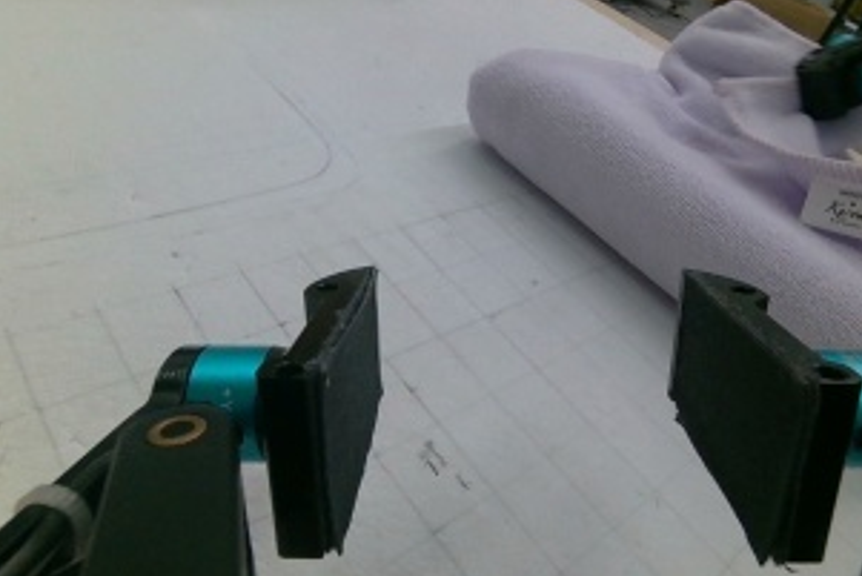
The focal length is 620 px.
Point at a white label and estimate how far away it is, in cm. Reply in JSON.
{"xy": [857, 207], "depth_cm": 20.9}
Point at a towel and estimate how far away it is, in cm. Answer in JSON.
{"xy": [660, 144], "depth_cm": 22.6}
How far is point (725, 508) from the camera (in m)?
0.17
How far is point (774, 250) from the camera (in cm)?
20.1
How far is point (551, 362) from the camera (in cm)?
19.2
